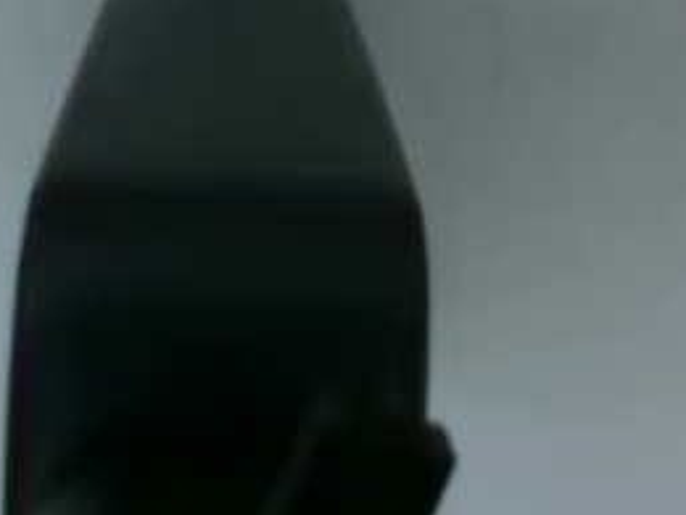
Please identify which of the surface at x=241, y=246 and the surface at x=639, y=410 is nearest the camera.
the surface at x=241, y=246
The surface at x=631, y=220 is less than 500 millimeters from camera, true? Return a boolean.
true
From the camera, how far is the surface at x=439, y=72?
234 millimeters
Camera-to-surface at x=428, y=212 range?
241 millimeters
